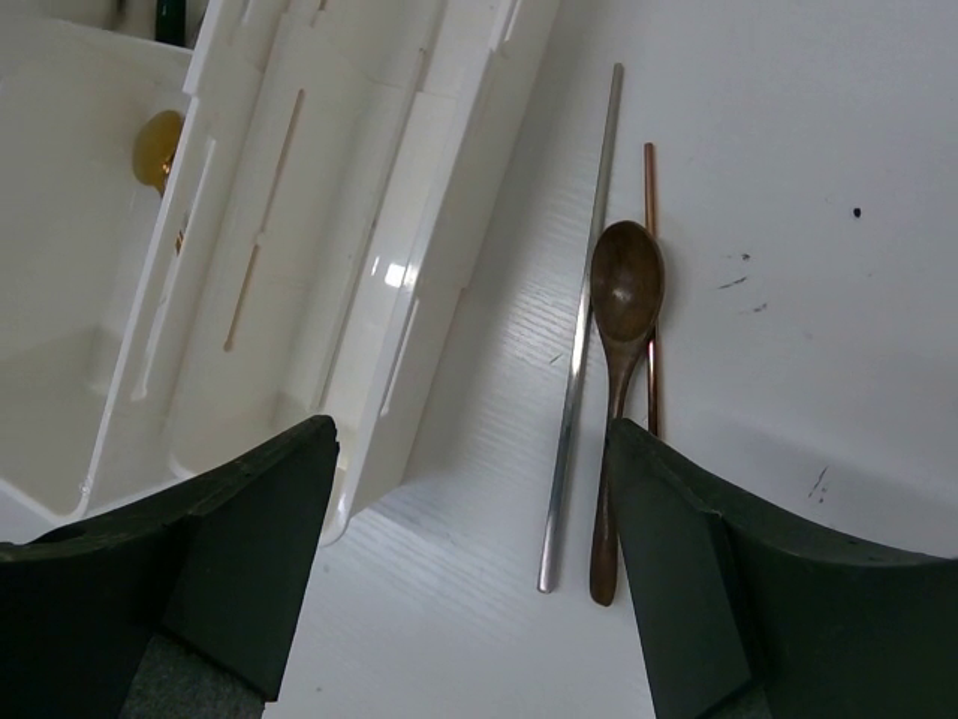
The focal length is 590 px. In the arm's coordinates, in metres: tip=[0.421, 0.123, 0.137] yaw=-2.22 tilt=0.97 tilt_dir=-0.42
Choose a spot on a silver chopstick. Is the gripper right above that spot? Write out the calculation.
Silver chopstick: pixel (577, 366)
Spot straight below the gripper: (564, 413)
Error right in the image ≈ 0.005 m
Error up in the image ≈ 0.021 m
Image right, in the arm's axes = (cos(yaw), sin(yaw)) = (cos(-2.22), sin(-2.22)) = (-0.605, -0.797)
Image up, in the arm's axes = (-sin(yaw), cos(yaw)) = (0.797, -0.605)
Move = error right · image right + error up · image up = 0.005 · (-0.605, -0.797) + 0.021 · (0.797, -0.605) = (0.014, -0.017) m
New position = tip + move = (0.421, 0.123) + (0.014, -0.017) = (0.435, 0.106) m
Distance to move = √(0.014² + (-0.017)²) = 0.022 m
Lined up (within 0.02 m)? 0.022 ≥ 0.02, so no
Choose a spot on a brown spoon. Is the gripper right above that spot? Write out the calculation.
Brown spoon: pixel (626, 258)
Spot straight below the gripper: (564, 413)
Error right in the image ≈ 0.029 m
Error up in the image ≈ 0.064 m
Image right, in the arm's axes = (cos(yaw), sin(yaw)) = (cos(-2.22), sin(-2.22)) = (-0.605, -0.797)
Image up, in the arm's axes = (-sin(yaw), cos(yaw)) = (0.797, -0.605)
Move = error right · image right + error up · image up = 0.029 · (-0.605, -0.797) + 0.064 · (0.797, -0.605) = (0.033, -0.062) m
New position = tip + move = (0.421, 0.123) + (0.033, -0.062) = (0.454, 0.061) m
Distance to move = √(0.033² + (-0.062)²) = 0.070 m
Lined up (within 0.02 m)? 0.070 ≥ 0.02, so no
